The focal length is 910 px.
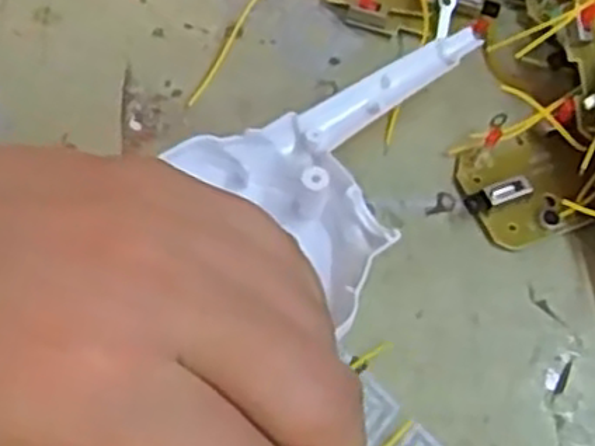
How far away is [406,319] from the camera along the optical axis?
0.238 m

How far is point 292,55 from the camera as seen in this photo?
279 millimetres

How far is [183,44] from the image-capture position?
0.279m

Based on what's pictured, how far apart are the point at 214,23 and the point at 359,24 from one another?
0.148 ft

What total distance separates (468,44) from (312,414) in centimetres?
13.9

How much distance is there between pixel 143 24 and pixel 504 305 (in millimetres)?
137

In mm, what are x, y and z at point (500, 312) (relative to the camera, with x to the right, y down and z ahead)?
(54, 24, 240)

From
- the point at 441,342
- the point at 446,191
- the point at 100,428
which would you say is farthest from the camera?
the point at 446,191

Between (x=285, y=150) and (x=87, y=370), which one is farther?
(x=285, y=150)

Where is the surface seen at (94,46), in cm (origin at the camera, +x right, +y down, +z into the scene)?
(-5.9, -5.2, 27.4)

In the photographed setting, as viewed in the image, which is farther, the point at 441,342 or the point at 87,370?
the point at 441,342

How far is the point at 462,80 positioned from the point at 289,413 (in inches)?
6.07

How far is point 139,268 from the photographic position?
0.510ft

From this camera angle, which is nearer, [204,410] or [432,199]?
[204,410]

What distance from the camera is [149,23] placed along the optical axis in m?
0.281

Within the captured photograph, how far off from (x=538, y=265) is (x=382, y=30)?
91 millimetres

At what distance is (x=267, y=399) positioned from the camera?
0.157m

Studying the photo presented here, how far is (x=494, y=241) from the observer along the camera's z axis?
251 mm

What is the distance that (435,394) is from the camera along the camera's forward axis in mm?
226

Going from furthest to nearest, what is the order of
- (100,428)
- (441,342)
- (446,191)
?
(446,191)
(441,342)
(100,428)

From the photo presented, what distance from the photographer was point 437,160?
0.263 meters

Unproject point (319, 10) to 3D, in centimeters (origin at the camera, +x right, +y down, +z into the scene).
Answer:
(0.7, -6.7, 28.9)

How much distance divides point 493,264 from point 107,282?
0.129 metres
